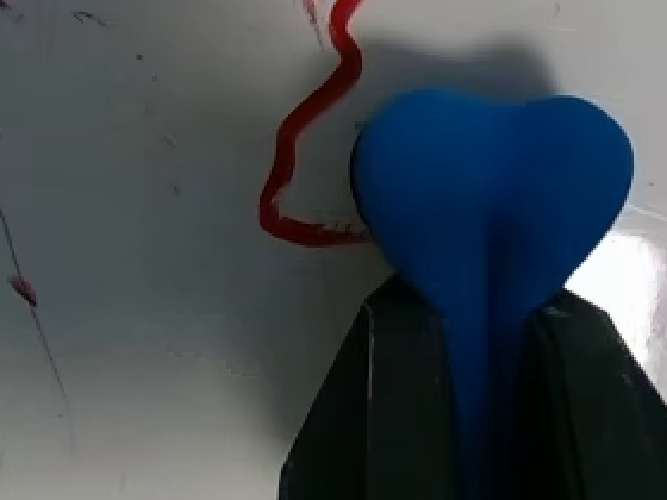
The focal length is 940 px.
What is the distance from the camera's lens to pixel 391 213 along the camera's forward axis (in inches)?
4.40

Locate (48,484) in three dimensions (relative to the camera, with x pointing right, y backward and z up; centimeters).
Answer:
(-3.8, -12.8, -3.1)

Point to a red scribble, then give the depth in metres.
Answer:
(344, 77), 0.117 metres

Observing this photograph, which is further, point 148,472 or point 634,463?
point 148,472

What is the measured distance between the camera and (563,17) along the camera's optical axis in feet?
0.39

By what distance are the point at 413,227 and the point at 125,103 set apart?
37 mm

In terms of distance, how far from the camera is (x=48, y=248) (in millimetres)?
118

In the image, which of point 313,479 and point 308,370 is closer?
point 313,479

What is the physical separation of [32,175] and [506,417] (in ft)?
0.21

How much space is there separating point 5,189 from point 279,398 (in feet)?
0.15

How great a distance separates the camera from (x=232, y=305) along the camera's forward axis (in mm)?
124

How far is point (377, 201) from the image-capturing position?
0.11m

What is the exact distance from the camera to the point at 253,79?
0.12m

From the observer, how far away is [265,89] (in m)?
0.12

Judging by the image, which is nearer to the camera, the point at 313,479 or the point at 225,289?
the point at 313,479

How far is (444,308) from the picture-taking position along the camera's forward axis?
0.359 feet

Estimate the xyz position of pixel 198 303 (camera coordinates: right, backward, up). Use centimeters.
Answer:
(-1.7, -12.3, -0.7)

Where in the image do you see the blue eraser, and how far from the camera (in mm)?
(489, 184), 111 mm

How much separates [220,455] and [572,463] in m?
0.06
